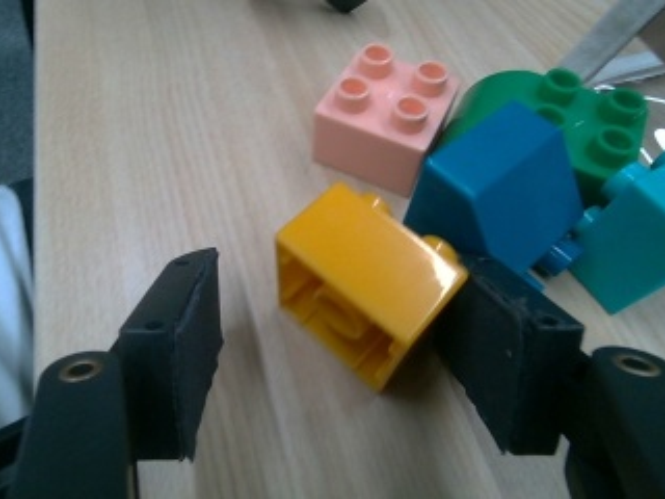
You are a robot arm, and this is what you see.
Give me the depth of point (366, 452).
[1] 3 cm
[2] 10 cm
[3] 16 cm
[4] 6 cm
2
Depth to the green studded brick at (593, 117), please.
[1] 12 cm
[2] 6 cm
1
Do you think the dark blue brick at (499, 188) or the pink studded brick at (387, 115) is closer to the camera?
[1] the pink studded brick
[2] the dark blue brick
2
